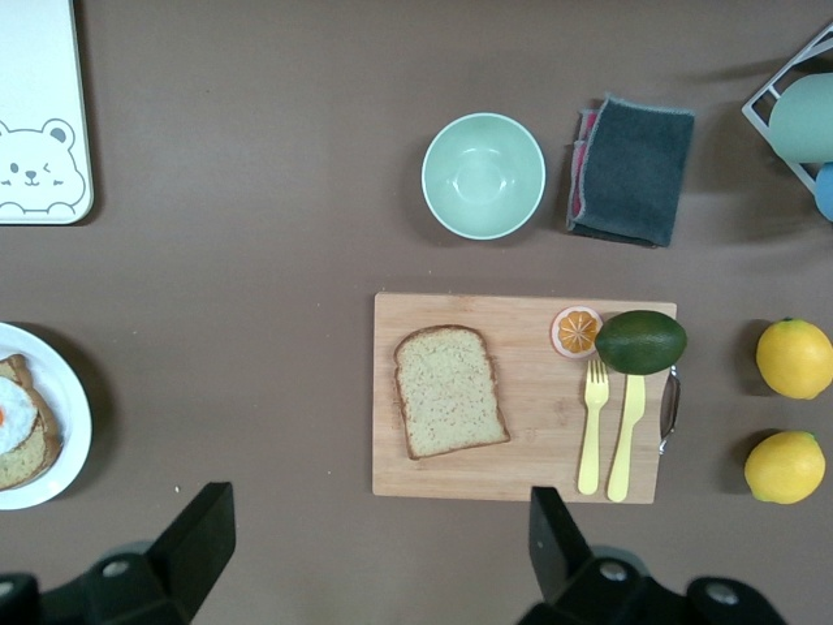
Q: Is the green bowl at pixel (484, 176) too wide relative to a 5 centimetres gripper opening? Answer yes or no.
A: yes
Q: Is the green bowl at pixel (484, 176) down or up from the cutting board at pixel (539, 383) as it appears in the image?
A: up
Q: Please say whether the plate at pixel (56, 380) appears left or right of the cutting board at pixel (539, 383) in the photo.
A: left
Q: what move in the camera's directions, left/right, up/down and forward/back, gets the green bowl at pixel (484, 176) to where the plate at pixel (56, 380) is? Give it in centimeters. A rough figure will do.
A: 48 centimetres left / 22 centimetres down / 4 centimetres forward
